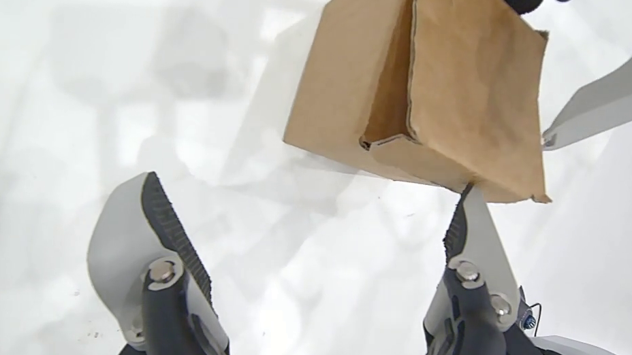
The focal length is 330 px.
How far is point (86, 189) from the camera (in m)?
0.140
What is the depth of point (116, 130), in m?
0.143
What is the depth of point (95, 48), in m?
0.134
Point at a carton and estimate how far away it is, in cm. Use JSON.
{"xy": [444, 73], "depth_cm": 10.5}
